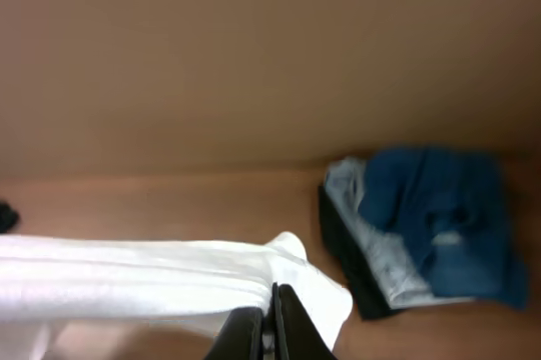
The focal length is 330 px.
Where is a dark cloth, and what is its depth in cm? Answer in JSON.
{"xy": [374, 309], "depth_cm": 50.7}
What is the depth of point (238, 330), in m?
0.065
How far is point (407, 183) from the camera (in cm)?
53.9
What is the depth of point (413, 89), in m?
0.545
